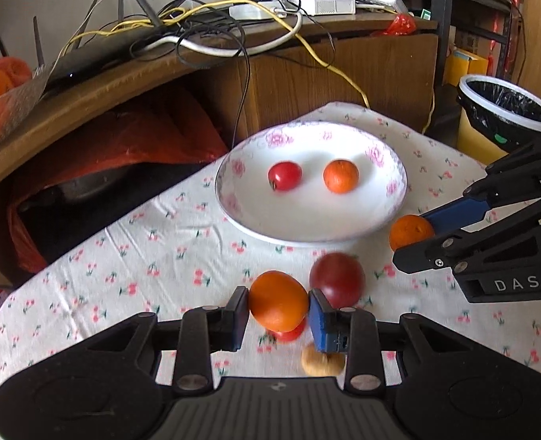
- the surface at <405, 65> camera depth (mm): 442
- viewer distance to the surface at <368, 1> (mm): 481
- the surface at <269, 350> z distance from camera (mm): 189
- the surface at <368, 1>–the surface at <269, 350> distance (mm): 664
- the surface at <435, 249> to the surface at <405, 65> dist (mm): 453
